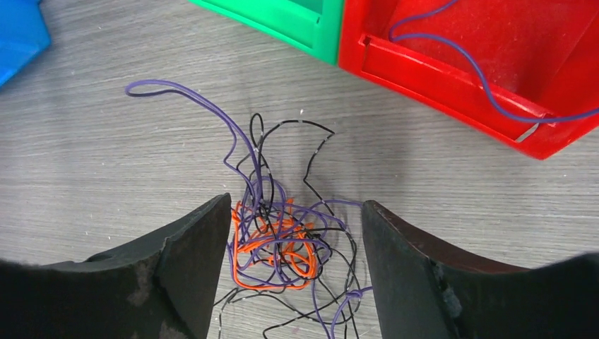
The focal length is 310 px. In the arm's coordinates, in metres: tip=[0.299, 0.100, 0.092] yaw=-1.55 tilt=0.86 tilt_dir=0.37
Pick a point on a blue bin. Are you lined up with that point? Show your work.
Blue bin: pixel (23, 31)
Spot straight below the gripper: (337, 184)
Offset right in the image ≈ -0.290 m
Offset up in the image ≈ 0.132 m
Image right, in the arm's axes = (cos(yaw), sin(yaw)) = (cos(-1.55), sin(-1.55)) = (0.021, -1.000)
Image up, in the arm's axes = (-sin(yaw), cos(yaw)) = (1.000, 0.021)
Move = offset right · image right + offset up · image up = -0.290 · (0.021, -1.000) + 0.132 · (1.000, 0.021) = (0.126, 0.293) m
Target = tip + move = (0.299, 0.100) + (0.126, 0.293) = (0.425, 0.393) m
Length of the move = √(0.126² + 0.293²) = 0.319 m
Lined up (within 0.02 m)? 0.319 ≥ 0.02, so no
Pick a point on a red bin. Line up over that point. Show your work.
Red bin: pixel (529, 39)
Spot straight below the gripper: (337, 184)
Offset right in the image ≈ 0.111 m
Offset up in the image ≈ 0.089 m
Image right, in the arm's axes = (cos(yaw), sin(yaw)) = (cos(-1.55), sin(-1.55)) = (0.021, -1.000)
Image up, in the arm's axes = (-sin(yaw), cos(yaw)) = (1.000, 0.021)
Move = offset right · image right + offset up · image up = 0.111 · (0.021, -1.000) + 0.089 · (1.000, 0.021) = (0.091, -0.109) m
Target = tip + move = (0.299, 0.100) + (0.091, -0.109) = (0.390, -0.009) m
Length of the move = √(0.091² + (-0.109)²) = 0.142 m
Lined up to begin with (within 0.02 m)? 0.142 ≥ 0.02, so no
